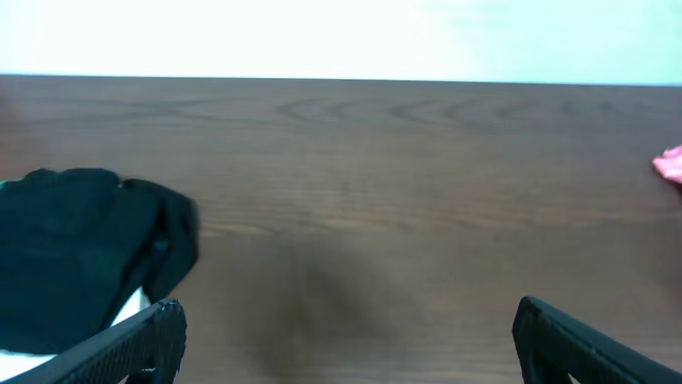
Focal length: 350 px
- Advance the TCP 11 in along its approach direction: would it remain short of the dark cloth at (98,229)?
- No.
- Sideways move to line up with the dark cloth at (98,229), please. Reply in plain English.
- Taken left-right from the claw, the dark cloth at (98,229) is located 21.8 cm left.
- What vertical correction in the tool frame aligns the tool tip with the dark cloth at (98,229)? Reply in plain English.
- The up/down move of the end effector in its own frame that lines it up with the dark cloth at (98,229) is 9.2 cm down.
